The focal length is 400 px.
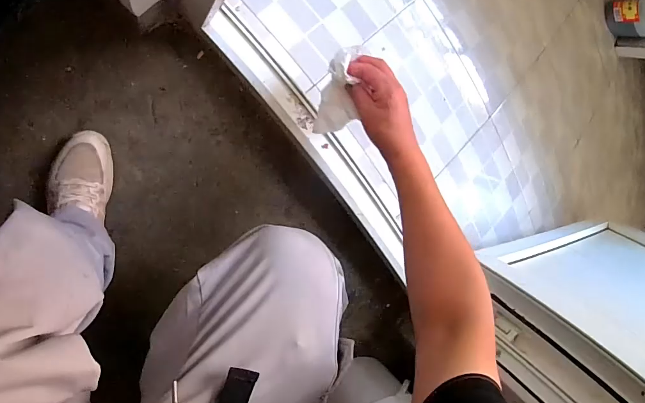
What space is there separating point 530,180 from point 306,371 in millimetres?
806

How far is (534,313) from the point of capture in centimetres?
61.5

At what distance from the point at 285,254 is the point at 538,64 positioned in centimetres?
85.8

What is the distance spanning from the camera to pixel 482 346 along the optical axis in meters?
0.355

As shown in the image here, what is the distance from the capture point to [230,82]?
23.35 inches

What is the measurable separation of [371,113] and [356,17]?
0.862 feet

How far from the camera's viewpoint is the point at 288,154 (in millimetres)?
661

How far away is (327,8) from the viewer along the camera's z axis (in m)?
0.617

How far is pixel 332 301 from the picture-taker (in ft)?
1.327

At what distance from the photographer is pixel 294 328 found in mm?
362

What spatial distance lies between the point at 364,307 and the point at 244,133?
411mm

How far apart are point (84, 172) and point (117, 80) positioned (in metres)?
0.153

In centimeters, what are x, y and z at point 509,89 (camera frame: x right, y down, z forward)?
(44.5, -25.3, 81.7)

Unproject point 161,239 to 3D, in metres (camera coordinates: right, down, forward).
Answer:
(-0.261, 0.062, 0.603)

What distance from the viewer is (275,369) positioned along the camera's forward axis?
1.133 feet

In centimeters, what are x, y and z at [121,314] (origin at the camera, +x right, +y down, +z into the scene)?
(-34.4, 20.0, 60.6)

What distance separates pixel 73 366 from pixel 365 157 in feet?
1.867

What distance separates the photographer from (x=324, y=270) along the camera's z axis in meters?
0.401
